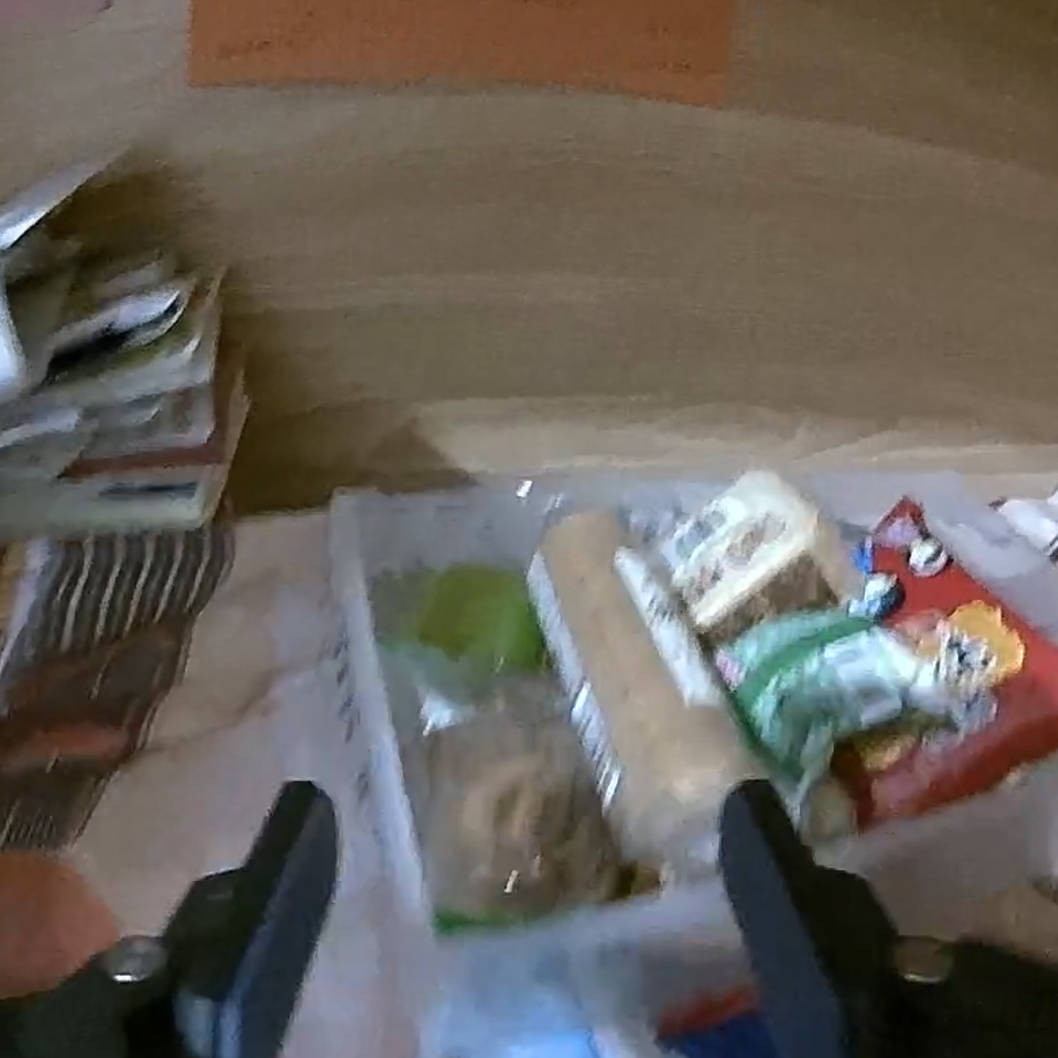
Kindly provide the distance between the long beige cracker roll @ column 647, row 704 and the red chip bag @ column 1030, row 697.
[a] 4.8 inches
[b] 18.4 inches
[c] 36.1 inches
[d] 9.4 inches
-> a
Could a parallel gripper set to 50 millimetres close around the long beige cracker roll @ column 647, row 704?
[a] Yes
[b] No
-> a
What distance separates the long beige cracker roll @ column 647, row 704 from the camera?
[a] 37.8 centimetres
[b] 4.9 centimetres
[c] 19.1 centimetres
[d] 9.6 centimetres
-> c
